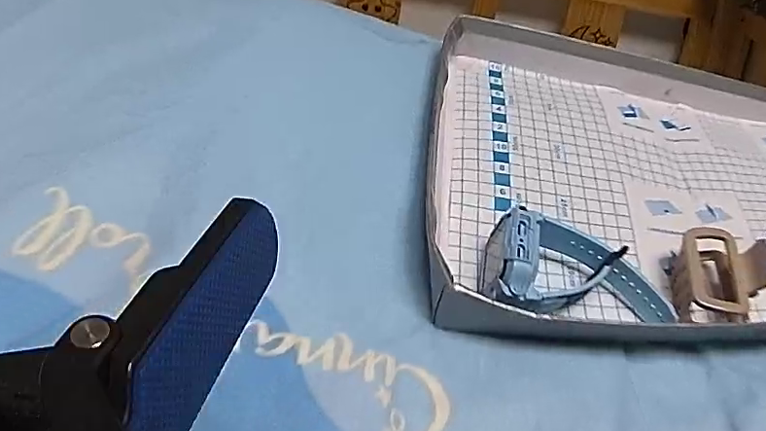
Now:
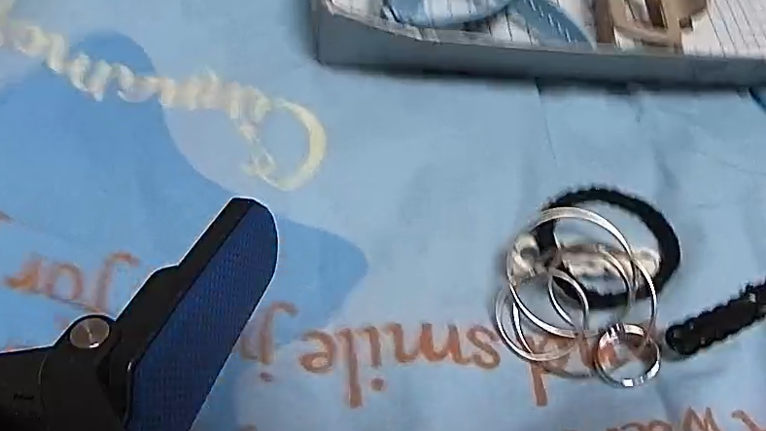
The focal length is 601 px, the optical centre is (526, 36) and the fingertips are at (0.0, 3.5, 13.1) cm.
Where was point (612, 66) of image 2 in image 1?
[689, 334]
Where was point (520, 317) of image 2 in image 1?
out of view
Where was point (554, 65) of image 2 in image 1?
[640, 334]
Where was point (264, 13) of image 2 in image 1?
[382, 274]
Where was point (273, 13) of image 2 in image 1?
[390, 275]
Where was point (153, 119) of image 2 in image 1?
[293, 376]
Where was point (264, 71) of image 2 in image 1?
[388, 334]
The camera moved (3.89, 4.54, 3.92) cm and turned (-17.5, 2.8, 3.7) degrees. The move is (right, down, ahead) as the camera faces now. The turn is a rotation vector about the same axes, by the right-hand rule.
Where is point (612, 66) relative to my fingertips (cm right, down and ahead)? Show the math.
Same point in image 1: (689, 334)
Lens distortion: too large to triangulate
Depth ≈ 27.1 cm
Right of the camera = (x - centre x) · depth / focal length = (612 - 526) · 27.1 / 601 = 3.9 cm
Down from the camera = (y - centre y) · depth / focal length = (66 - 36) · 27.1 / 601 = 1.4 cm
Offset = (right, down, depth) - fingertips = (3.9, 1.4, 27.1) - (0.0, 3.5, 13.1) = (3.9, -2.1, 14.0) cm
Would closing now pinch that exact spot? no
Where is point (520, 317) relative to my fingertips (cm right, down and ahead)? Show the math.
Same point in image 1: out of view, so can't triangulate
Depth ≈ 17.5 cm
Right of the camera ≈ -0.2 cm
Down from the camera ≈ 8.9 cm
Offset = (right, down, depth) - fingertips = (-0.2, 8.9, 17.5) - (0.0, 3.5, 13.1) = (-0.2, 5.4, 4.4) cm
Would closing now pinch that exact spot? no
